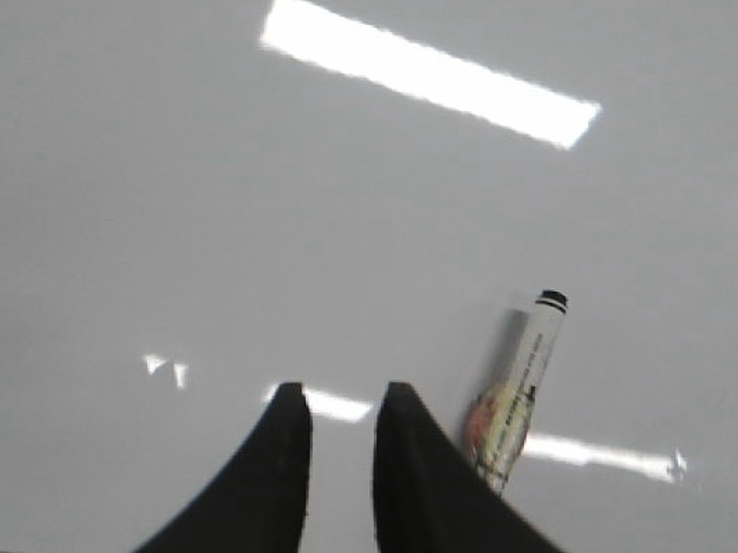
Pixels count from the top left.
Prompt: Assess if point <166, 500> is at a larger distance from the camera than point <471, 506>. Answer yes or no.
Response: Yes.

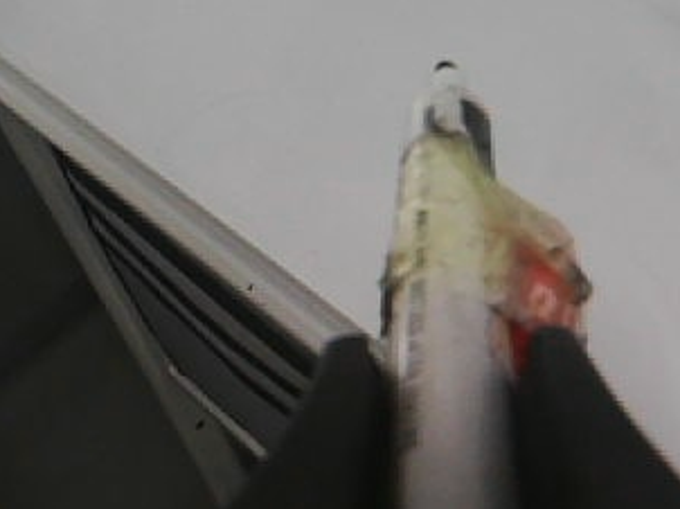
Prompt: Assess if point <647, 372> is at a larger distance from the camera than point <16, 100>. Answer yes or no.
Response: No.

